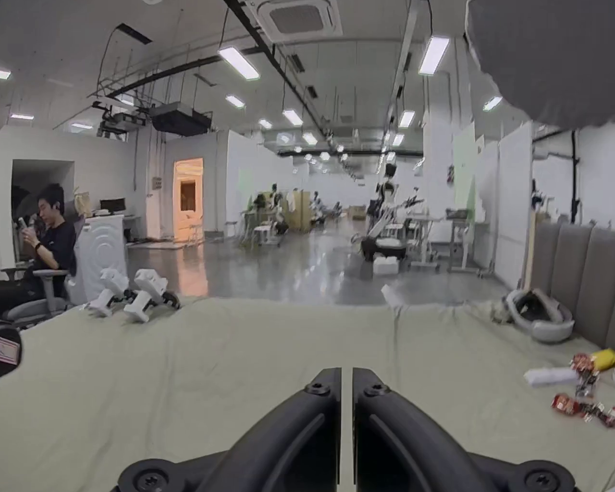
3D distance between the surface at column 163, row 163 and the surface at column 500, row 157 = 8.1 m
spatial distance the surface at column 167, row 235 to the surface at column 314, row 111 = 5.5 m
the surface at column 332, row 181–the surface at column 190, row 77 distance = 4.8 m
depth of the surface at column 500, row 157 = 2.7 m
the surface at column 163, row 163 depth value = 7.2 m
